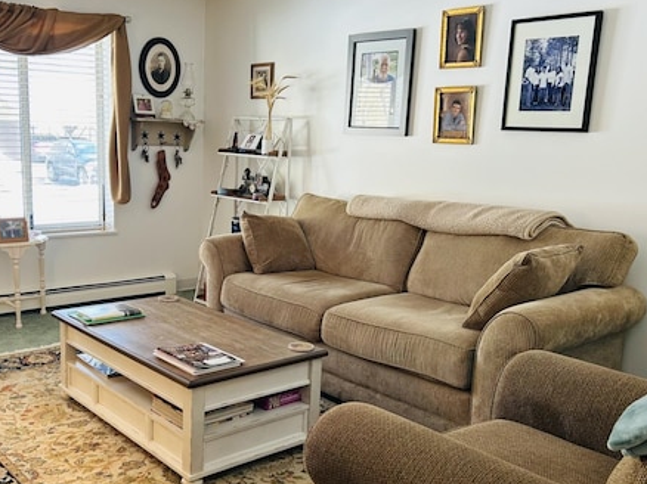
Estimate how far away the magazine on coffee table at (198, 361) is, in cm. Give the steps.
Edges: (153, 350), (244, 363)
Real span ≈ 34.7 cm
Apparent span = sqrt((244 - 153)^2 + (363 - 350)^2) = 92 px
Focal length ≈ 690 px
Depth = focal length * real span / apparent span = 690 * 34.7 / 92 = 260.3 cm
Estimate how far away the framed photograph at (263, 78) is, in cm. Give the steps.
Edges: (262, 62), (262, 99)
Real span ≈ 27.5 cm
Apparent span = 99 - 62 = 37 px
Depth = focal length * real span / apparent span = 690 * 27.5 / 37 = 512.8 cm
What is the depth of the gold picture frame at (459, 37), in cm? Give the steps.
Edges: (464, 7), (461, 68)
Real span ≈ 33.9 cm
Apparent span = sqrt((464 - 461)^2 + (68 - 7)^2) = 61 px
Depth = focal length * real span / apparent span = 690 * 33.9 / 61 = 383.5 cm
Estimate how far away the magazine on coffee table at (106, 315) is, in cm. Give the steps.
Edges: (72, 318), (141, 310)
Real span ≈ 32.5 cm
Apparent span = sqrt((141 - 72)^2 + (318 - 310)^2) = 69 px
Depth = focal length * real span / apparent span = 690 * 32.5 / 69 = 325.0 cm
